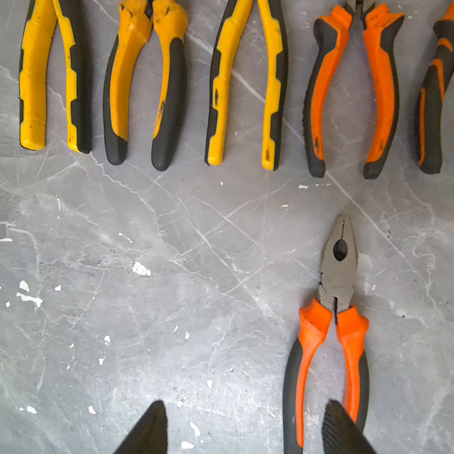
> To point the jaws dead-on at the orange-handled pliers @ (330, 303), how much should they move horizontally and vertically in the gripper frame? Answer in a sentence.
It's 58 millimeters right and 32 millimeters down.
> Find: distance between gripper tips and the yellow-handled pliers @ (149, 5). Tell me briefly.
242 millimeters away.
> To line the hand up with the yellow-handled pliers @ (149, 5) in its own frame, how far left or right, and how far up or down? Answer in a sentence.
Move 63 millimeters left and 131 millimeters up.
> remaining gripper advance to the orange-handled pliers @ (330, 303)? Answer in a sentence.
That'd be 98 millimeters.
